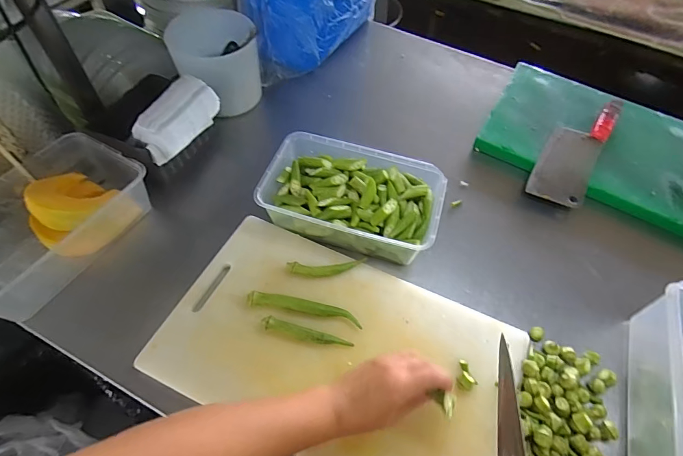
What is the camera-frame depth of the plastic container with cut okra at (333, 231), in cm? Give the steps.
Opposite edges: (263, 172), (439, 222)
Physical size across the line of sight ≈ 27.5 cm
Size in the image = √((439 − 263)² + (222 − 172)²) = 183 px
Focal length ≈ 390 px
Distance from the camera = focal length × physical size ÷ size in the image = 390 × 27.5 ÷ 183 = 58.6 cm
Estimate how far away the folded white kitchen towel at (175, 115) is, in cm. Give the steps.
Opposite edges: (145, 149), (213, 90)
Physical size across the line of sight ≈ 13.7 cm
Size in the image = √((213 − 145)² + (149 − 90)²) = 90 px
Distance from the camera = focal length × physical size ÷ size in the image = 390 × 13.7 ÷ 90 = 59.4 cm
